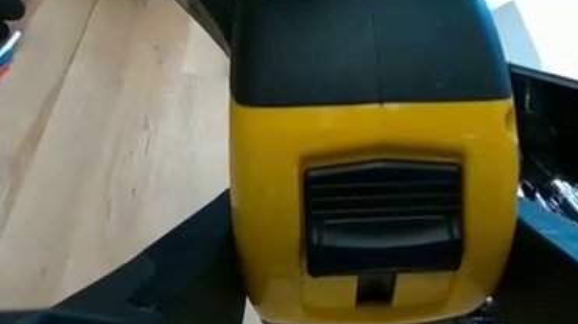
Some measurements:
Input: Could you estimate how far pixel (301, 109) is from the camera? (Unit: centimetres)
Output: 7.8
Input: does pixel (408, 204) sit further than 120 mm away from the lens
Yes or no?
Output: no
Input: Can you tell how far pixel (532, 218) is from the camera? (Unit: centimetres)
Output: 8.6
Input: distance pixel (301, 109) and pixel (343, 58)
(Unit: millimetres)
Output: 11
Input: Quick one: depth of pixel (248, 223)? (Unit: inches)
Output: 3.3
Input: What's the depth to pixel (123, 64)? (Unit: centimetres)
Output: 43.6
